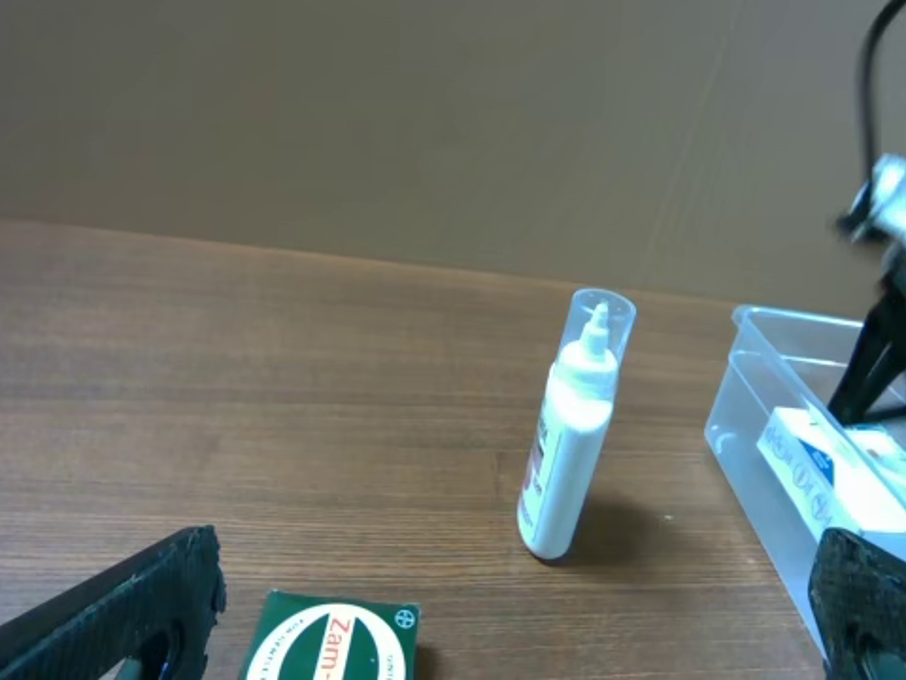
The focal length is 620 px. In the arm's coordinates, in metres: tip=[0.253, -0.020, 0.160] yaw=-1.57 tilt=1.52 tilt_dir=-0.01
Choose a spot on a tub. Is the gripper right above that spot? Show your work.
Tub: at (793, 510)
Going straight down, the gripper lands: below the picture
Offset right in the picture ~ 0.163 m
Offset up in the picture ~ 0.171 m
Picture right, in the arm's axes = (cos(yaw), sin(yaw)) = (cos(-1.57), sin(-1.57)) = (0.001, -1.000)
Picture up, in the arm's axes = (-sin(yaw), cos(yaw)) = (1.000, 0.001)
Move = offset right * picture right + offset up * picture up = 0.163 * (0.001, -1.000) + 0.171 * (1.000, 0.001) = (0.171, -0.163) m
Goal = tip + move = (0.253, -0.020) + (0.171, -0.163) = (0.424, -0.183) m
Distance to move = sqrt(0.171**2 + (-0.163)**2) = 0.236 m
Lined up (within 0.02 m)? 0.236 >= 0.02, so no
